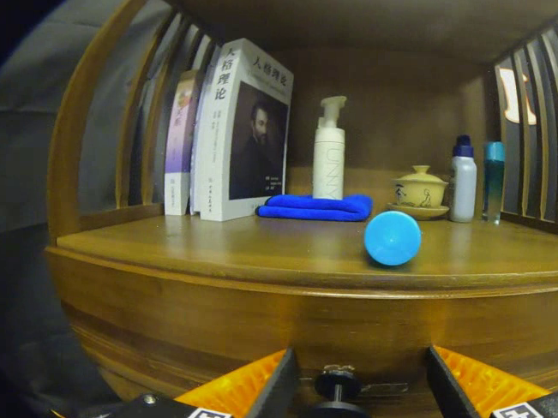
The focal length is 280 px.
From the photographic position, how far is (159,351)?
0.544 ft

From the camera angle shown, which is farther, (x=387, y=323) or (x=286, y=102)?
(x=286, y=102)

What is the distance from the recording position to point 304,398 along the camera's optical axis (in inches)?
5.31

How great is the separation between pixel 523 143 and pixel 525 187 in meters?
0.08

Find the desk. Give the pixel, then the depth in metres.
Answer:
[212,253], 0.178 metres

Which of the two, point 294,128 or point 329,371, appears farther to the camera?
point 294,128

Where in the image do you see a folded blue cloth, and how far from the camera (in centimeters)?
(315,207), 34.0 centimeters

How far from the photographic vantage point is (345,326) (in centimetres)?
12.8

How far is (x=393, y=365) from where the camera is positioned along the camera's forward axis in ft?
0.40

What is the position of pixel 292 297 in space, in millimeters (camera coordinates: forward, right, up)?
(135, 5, -51)

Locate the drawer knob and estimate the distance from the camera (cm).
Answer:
(336, 404), 9.7 cm

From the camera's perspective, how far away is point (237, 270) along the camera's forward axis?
150mm

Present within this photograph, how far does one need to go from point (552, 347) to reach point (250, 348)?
0.20 metres

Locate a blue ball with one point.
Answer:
[393, 238]

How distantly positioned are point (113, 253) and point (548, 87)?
0.57 m

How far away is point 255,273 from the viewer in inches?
5.77

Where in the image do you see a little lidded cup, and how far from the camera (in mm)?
(419, 190), 335 mm

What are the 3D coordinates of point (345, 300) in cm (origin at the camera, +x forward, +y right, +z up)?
(12.8, 3.1, -5.1)

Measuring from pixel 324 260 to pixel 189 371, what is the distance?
0.436 ft

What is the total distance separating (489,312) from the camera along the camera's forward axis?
0.11 metres

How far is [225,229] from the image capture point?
0.27 meters

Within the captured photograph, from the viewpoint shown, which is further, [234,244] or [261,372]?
[234,244]

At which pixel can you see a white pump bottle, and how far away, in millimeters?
[329, 150], 386 millimeters
